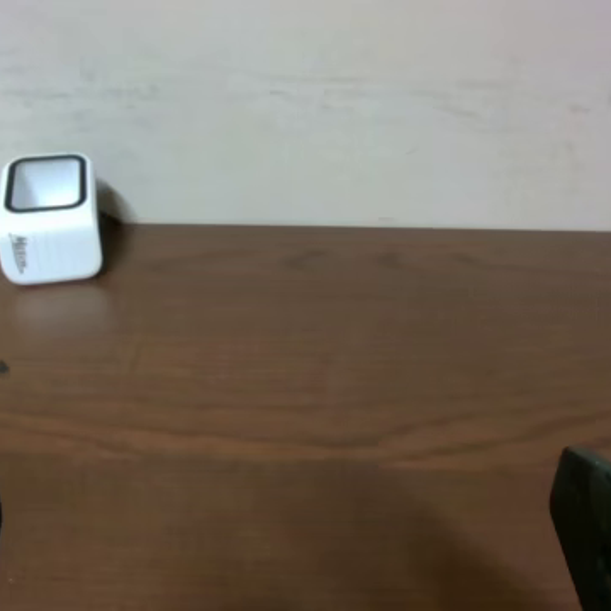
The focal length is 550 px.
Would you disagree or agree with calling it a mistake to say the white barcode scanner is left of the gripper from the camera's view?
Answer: Disagree.
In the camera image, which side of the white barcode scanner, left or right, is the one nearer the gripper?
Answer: Right.
